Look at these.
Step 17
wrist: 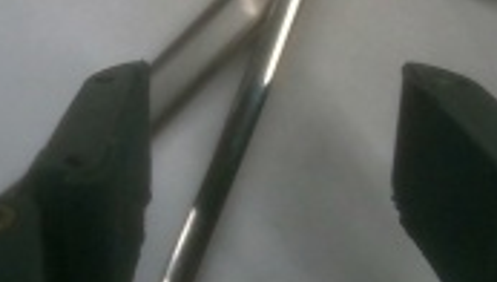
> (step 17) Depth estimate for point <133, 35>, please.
approx. 5.2 inches
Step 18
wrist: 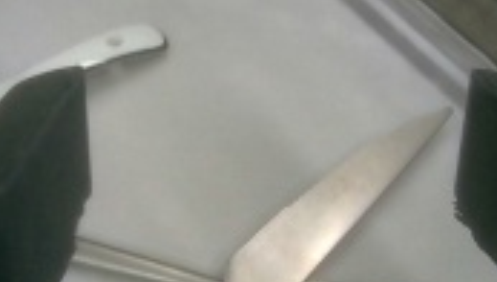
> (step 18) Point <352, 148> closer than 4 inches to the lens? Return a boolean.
false
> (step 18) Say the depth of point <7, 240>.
approx. 2.7 inches
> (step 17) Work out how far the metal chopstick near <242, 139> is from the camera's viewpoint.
approx. 5.2 inches
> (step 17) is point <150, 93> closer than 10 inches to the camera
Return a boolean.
true
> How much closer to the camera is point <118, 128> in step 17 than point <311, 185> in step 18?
5.4 inches
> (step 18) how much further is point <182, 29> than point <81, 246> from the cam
approx. 1.7 inches
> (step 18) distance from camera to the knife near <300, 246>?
approx. 8.1 inches
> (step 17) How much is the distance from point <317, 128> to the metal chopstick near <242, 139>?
approx. 0.6 inches
